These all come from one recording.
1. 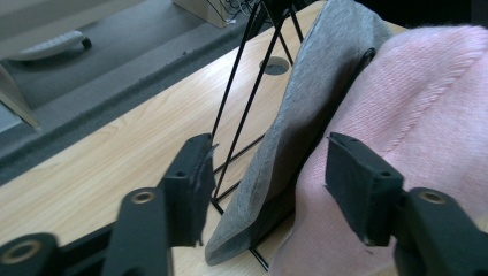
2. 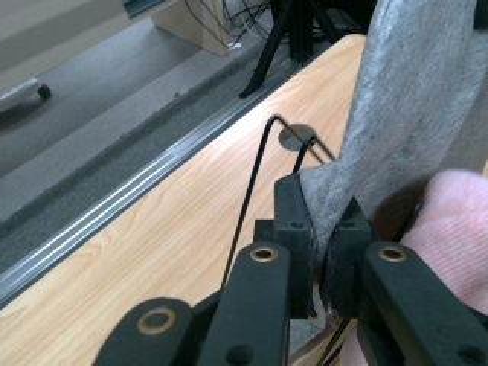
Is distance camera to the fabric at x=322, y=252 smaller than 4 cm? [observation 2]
nope

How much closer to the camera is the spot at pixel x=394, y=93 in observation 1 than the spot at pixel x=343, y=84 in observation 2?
35.0 cm

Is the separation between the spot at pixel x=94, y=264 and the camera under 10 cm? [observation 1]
yep

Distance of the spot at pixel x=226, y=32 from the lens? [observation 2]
154.9 cm

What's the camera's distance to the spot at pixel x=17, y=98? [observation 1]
116.1 cm

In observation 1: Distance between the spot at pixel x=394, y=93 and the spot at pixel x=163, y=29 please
174.0 cm

